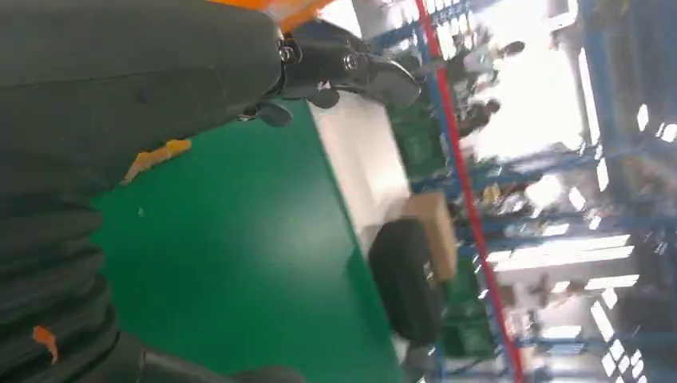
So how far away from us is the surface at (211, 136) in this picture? 41.5 centimetres
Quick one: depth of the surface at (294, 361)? 46.3 centimetres
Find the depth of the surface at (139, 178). 32.1 centimetres
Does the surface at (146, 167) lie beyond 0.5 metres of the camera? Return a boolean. false
